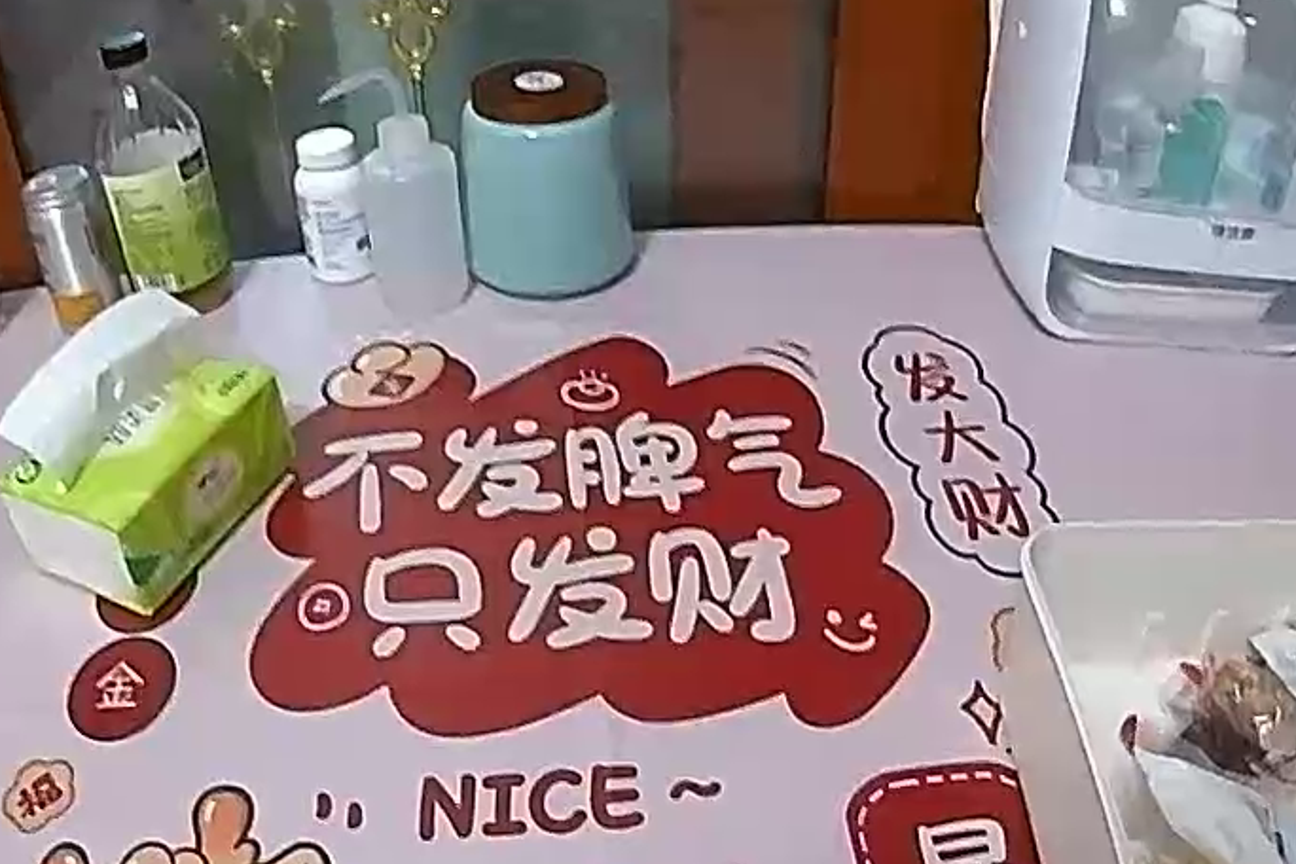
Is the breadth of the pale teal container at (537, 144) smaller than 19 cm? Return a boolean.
true
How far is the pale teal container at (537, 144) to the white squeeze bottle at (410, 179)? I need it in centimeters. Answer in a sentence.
The vector from the pale teal container at (537, 144) to the white squeeze bottle at (410, 179) has a length of 8.1 cm.
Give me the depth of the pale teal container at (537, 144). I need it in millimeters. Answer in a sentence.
The pale teal container at (537, 144) lies at roughly 670 mm from the camera.
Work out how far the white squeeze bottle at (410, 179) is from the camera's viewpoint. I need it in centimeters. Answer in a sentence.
Relative to the camera, the white squeeze bottle at (410, 179) sits at a depth of 68.6 cm.
